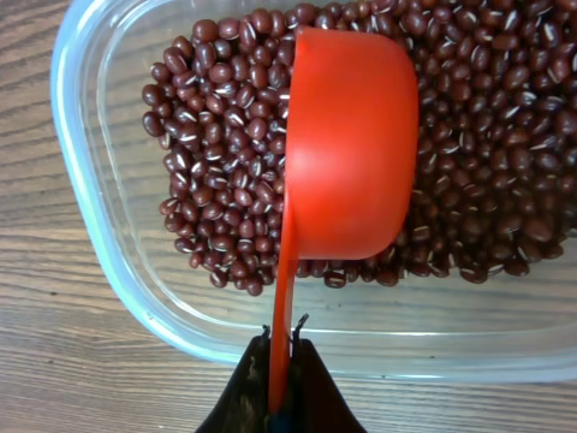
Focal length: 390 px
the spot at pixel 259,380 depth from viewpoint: 7.0 cm
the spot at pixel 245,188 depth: 13.2 cm
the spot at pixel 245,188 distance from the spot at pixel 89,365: 19.7 cm
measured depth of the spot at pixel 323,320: 19.7 cm
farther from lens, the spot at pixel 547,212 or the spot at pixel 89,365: the spot at pixel 89,365
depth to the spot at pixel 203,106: 13.1 cm
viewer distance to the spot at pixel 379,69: 9.5 cm
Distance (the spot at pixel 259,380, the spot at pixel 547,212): 10.1 cm
